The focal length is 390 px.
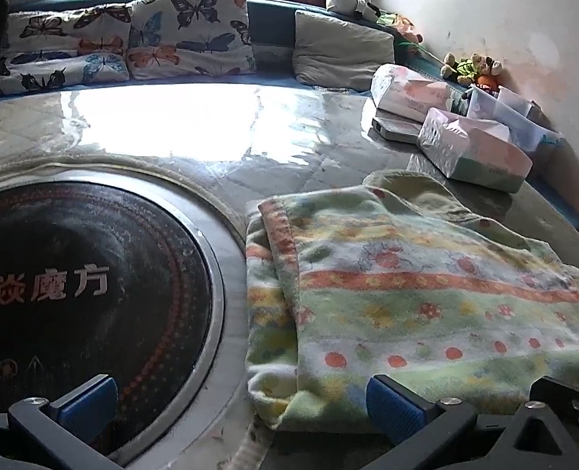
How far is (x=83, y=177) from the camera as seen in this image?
270 millimetres

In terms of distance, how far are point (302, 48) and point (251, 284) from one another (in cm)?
191.8

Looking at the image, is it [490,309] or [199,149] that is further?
[199,149]

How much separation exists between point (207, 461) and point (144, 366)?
0.180 ft

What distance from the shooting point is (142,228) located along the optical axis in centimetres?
23.9

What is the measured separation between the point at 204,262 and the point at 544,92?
1.96 meters

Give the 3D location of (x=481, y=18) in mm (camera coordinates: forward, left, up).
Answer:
(1733, -1099, 1239)

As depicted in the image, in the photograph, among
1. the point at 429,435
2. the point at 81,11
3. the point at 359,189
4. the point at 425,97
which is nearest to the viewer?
the point at 429,435

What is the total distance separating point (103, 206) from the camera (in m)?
0.25

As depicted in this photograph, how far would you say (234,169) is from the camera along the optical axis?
0.31 m

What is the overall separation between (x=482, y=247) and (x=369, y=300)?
132 millimetres

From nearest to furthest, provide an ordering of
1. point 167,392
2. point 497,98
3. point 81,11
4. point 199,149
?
point 167,392 → point 199,149 → point 81,11 → point 497,98

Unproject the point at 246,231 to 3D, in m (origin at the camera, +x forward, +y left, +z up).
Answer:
(0.243, 0.027, 0.003)

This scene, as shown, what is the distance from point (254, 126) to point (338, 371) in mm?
298

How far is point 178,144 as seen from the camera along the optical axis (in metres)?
0.33

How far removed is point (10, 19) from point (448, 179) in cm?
182.5

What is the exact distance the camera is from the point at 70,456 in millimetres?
60

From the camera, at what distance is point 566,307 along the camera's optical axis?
0.25 metres

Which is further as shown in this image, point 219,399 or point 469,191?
point 469,191

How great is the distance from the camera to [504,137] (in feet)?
1.30

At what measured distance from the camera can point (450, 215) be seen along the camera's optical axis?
0.30 metres

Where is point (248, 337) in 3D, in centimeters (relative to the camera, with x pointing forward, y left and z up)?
(19.1, 2.0, -5.1)

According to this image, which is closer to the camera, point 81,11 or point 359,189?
point 359,189
